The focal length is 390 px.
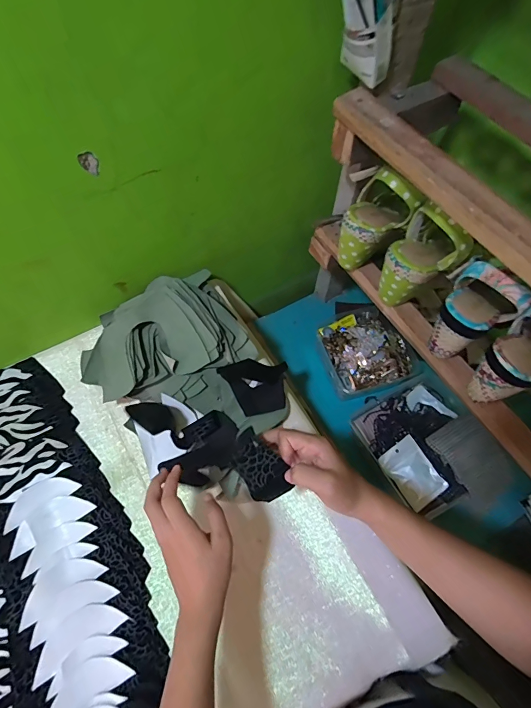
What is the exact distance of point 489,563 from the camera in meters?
0.341

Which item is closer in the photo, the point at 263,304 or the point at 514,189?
the point at 514,189

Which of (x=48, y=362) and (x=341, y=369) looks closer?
(x=48, y=362)

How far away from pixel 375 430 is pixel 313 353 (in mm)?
196

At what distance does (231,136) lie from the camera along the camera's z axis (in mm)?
529

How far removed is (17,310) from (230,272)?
0.359 m

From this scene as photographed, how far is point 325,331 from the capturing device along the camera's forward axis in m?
0.748

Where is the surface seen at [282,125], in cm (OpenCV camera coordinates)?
(2.4, -32.4, 54.7)

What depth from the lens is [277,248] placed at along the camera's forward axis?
2.493 feet

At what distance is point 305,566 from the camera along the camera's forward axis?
49.4cm

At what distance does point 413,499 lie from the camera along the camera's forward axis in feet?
1.995

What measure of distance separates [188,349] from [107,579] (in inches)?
12.27

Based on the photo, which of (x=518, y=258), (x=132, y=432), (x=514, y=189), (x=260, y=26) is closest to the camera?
(x=518, y=258)

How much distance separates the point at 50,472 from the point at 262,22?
0.630 meters

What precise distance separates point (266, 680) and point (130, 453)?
0.323m

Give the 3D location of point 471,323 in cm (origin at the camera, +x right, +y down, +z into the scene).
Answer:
(22.6, -3.3, 42.3)

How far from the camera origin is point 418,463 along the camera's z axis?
2.020 feet

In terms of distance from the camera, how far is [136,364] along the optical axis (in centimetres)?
56.0

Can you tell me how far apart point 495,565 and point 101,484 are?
47.0 centimetres

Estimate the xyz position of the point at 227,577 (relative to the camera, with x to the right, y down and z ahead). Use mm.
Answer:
(-37, 214, 369)

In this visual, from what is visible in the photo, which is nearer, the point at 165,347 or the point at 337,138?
the point at 337,138

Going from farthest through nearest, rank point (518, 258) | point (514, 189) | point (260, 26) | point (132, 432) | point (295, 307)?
point (295, 307) → point (514, 189) → point (132, 432) → point (260, 26) → point (518, 258)

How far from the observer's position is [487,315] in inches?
17.37
